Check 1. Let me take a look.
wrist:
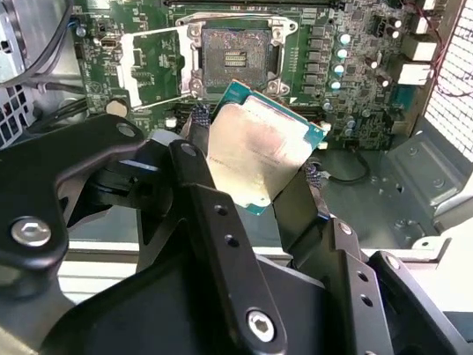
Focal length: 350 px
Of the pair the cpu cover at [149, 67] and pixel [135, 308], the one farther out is the cpu cover at [149, 67].
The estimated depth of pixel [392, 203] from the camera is twenty-nine centimetres.
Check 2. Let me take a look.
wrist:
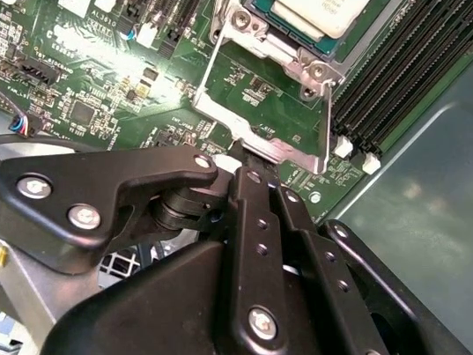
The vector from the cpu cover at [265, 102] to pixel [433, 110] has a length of nine centimetres.
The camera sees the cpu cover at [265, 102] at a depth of nineteen centimetres.
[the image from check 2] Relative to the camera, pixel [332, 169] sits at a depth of twenty-two centimetres.
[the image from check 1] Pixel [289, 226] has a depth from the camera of fourteen centimetres.
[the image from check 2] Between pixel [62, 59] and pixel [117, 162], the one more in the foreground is pixel [117, 162].
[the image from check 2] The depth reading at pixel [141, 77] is eighteen centimetres.
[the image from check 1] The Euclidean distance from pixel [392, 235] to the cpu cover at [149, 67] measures twenty-five centimetres.
